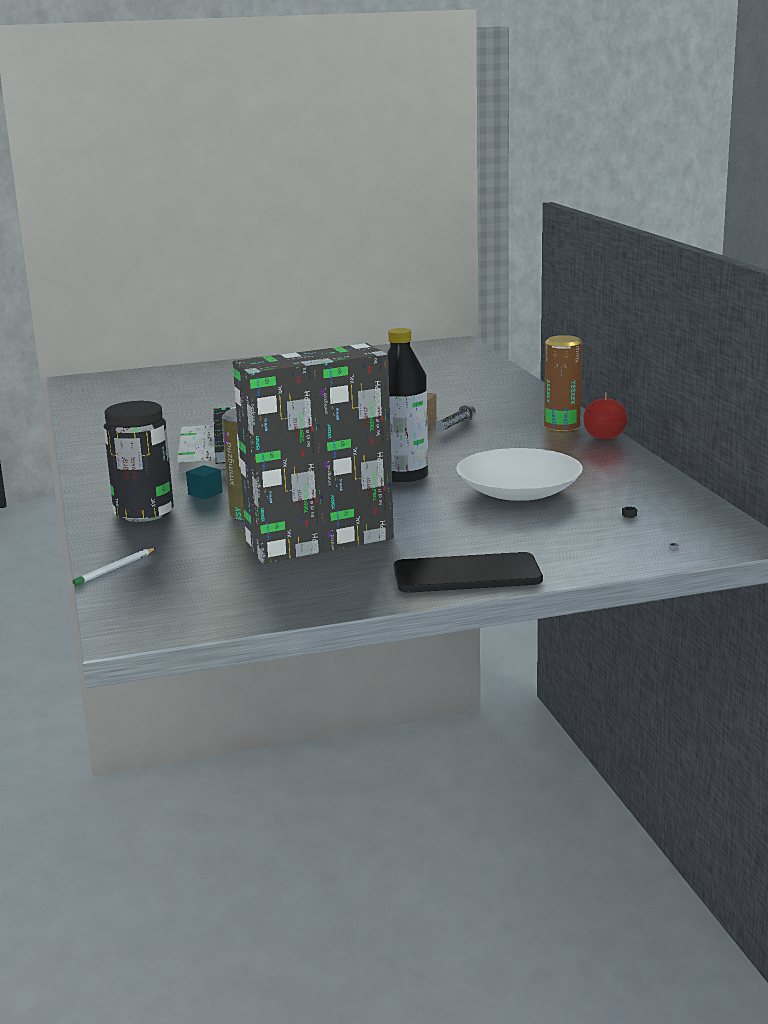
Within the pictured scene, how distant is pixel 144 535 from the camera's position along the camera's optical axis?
61.32 inches

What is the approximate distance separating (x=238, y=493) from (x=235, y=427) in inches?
3.32

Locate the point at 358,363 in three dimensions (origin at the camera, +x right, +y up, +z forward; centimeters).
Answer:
(-2.8, 16.5, 143.2)

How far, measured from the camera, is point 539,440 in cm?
185.3

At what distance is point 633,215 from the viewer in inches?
208.14

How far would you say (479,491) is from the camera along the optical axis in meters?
1.626

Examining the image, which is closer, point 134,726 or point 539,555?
point 539,555

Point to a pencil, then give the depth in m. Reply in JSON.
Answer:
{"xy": [112, 566], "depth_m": 1.457}

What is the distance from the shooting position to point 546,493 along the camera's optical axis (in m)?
1.594

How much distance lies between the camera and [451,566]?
4.658 feet

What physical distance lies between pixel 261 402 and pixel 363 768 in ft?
4.352

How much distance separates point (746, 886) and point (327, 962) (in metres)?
0.664

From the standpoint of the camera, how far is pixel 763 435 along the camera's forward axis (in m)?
1.782

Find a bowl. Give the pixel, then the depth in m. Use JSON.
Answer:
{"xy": [519, 473], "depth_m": 1.705}

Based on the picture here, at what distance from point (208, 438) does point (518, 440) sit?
0.446 metres

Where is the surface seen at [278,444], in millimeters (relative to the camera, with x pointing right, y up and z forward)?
(-116, 74, 1424)

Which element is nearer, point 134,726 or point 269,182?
point 269,182

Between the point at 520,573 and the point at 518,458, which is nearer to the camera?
the point at 520,573

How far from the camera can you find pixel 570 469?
5.473 feet
